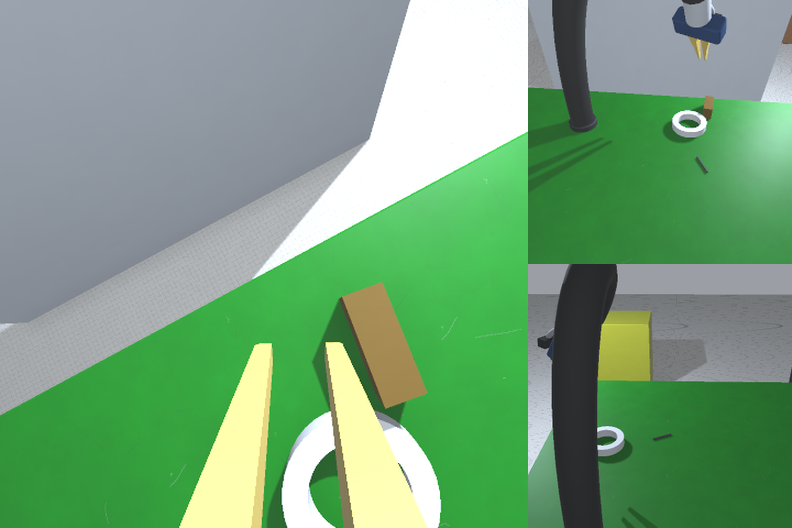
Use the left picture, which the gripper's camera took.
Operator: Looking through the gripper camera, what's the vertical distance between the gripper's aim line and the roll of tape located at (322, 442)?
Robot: down: 157 mm
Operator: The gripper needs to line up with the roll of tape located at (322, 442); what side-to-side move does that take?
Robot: right: 20 mm
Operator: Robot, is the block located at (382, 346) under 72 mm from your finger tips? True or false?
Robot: false
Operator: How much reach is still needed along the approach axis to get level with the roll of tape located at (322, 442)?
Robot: 90 mm
